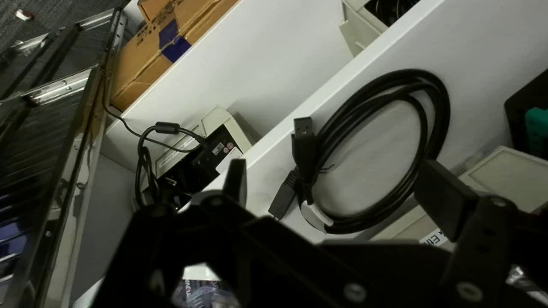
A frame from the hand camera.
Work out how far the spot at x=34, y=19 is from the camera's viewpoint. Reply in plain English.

The range from the camera to the spot at x=34, y=19 is 1225 mm.

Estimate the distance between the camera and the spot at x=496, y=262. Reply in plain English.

In this image, the depth of the spot at x=496, y=262 is roughly 78 mm.

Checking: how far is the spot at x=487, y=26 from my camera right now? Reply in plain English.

The spot at x=487, y=26 sits 231 mm from the camera.

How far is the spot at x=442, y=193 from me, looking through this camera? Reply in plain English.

From the viewpoint of this photo, the spot at x=442, y=193 is 136 mm away.

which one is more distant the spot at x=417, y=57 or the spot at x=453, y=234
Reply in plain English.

Measured from the camera, the farther of the spot at x=417, y=57 and the spot at x=453, y=234 is the spot at x=417, y=57.

